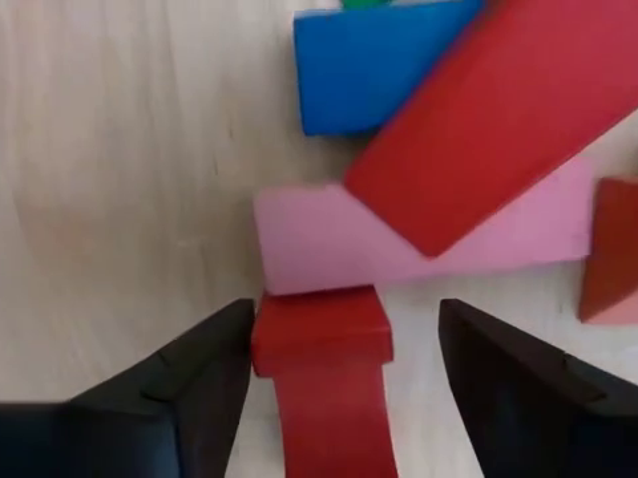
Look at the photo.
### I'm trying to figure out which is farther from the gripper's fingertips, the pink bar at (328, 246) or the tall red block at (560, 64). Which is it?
the tall red block

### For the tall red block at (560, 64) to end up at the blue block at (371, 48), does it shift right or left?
left

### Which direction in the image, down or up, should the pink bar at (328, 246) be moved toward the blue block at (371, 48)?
up

